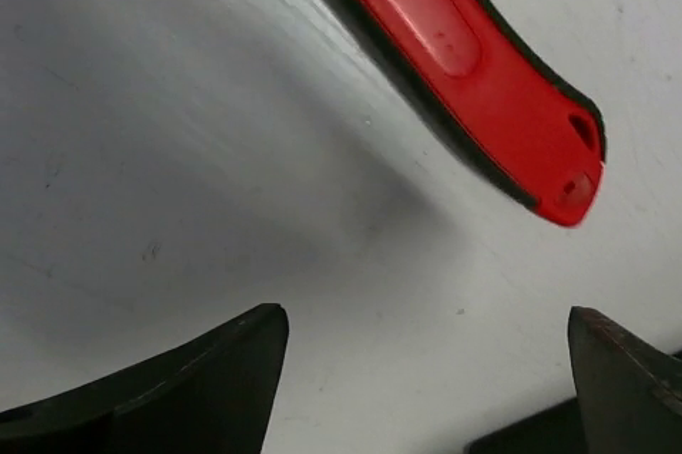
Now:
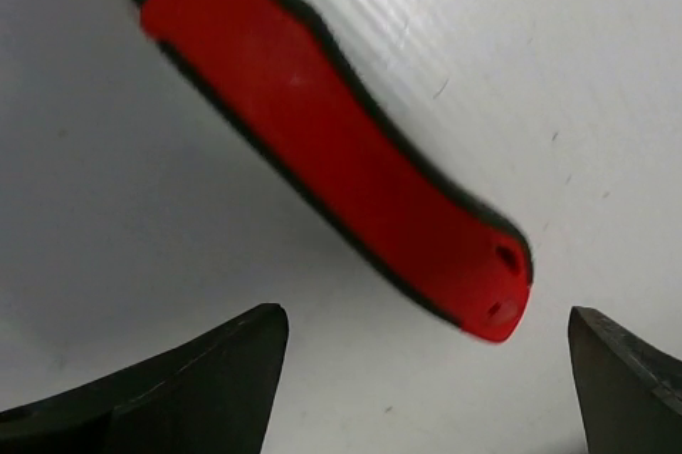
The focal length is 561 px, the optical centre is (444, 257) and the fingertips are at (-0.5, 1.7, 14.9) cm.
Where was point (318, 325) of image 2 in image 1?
[395, 213]
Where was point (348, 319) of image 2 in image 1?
[424, 206]
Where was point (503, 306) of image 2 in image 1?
[577, 185]
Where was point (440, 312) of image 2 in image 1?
[516, 191]
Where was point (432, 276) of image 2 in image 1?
[509, 148]
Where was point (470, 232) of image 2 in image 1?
[547, 99]
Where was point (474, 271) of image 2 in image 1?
[550, 143]
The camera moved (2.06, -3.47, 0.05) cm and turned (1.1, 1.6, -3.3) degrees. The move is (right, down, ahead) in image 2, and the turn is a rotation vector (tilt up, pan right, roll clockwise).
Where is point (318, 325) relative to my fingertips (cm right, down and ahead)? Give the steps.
Same point in image 1: (395, 213)
Lens distortion: small
Without the rotation = (395, 213) rotated by (-1.1, -1.6, 3.3) degrees = (382, 221)
Shift in y = 221 - 325 = -104 px
Pixels from centre = 221 - 257 = -36 px
Depth = (focal length × move down - pixels from centre × move ahead) / shift = (561 × (-3.47) - (-36) × 0.05) / (-104) = (-1946.67 - (-1.8)) / (-104) = -1944.87 / (-104) = 18.7 cm
Right of the camera = (x - centre x) × depth / focal length = (318 - 444) × 18.7 / 561 = -4.2 cm
Down from the camera = (y - centre y) × depth / focal length = (325 - 257) × 18.7 / 561 = 2.3 cm
From the fingertips = (right, down, depth) - fingertips = (-4.2, 2.3, 18.7) - (-0.5, 1.7, 14.9) = (-3.7, 0.6, 3.8) cm
If I closed now, would that point be between the fingertips? no
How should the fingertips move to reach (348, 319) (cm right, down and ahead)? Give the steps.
Same point in image 1: (424, 206)
Lens distortion: small
Without the rotation = (424, 206) rotated by (-1.1, -1.6, 3.3) degrees = (411, 215)
Shift in y = 215 - 319 = -104 px
Pixels from centre = 215 - 257 = -42 px
Depth = (focal length × move down - pixels from centre × move ahead) / shift = (561 × (-3.47) - (-42) × 0.05) / (-104) = (-1946.67 - (-2.1)) / (-104) = -1944.57 / (-104) = 18.7 cm
Right of the camera = (x - centre x) × depth / focal length = (348 - 444) × 18.7 / 561 = -3.2 cm
Down from the camera = (y - centre y) × depth / focal length = (319 - 257) × 18.7 / 561 = 2.1 cm
From the fingertips = (right, down, depth) - fingertips = (-3.2, 2.1, 18.7) - (-0.5, 1.7, 14.9) = (-2.7, 0.4, 3.8) cm
If I closed now, would that point be between the fingertips? no
